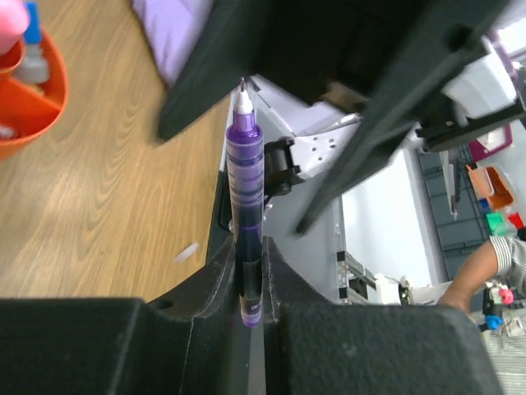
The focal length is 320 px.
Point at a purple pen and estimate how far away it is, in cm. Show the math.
Location: (245, 198)
Opposite edges: (231, 203), (263, 203)
Size in the image = 263 - 231 = 32 px
Physical size: about 1.0 cm
Distance from the camera = focal length * physical size / size in the image = 320 * 1.0 / 32 = 10.0 cm
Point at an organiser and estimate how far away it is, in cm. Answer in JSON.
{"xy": [45, 91], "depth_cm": 30.2}
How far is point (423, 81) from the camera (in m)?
0.103
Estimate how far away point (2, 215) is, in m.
0.304
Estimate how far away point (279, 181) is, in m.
0.535
